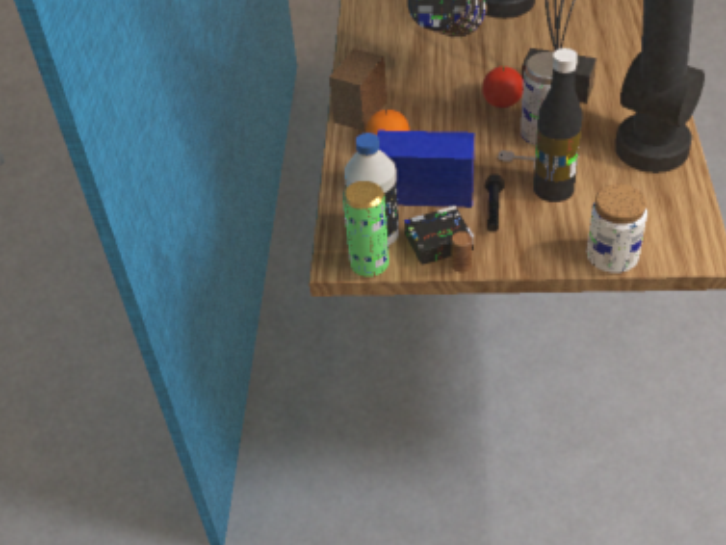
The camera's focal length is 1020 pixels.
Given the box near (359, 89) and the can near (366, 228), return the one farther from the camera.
the box
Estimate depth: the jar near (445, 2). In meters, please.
1.44 m
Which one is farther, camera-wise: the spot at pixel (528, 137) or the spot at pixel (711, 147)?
the spot at pixel (711, 147)
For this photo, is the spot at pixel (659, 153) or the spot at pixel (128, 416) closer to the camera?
the spot at pixel (659, 153)
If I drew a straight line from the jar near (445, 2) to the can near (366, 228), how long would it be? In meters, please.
0.37 m
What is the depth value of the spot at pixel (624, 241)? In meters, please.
1.31 m
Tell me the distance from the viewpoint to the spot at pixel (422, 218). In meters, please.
1.42 m
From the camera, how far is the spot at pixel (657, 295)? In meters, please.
2.29 m
